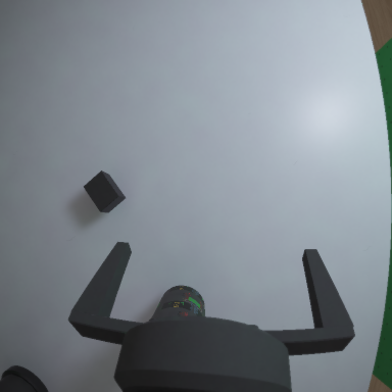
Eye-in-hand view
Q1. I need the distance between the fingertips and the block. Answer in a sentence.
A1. It measures 19.1 cm.

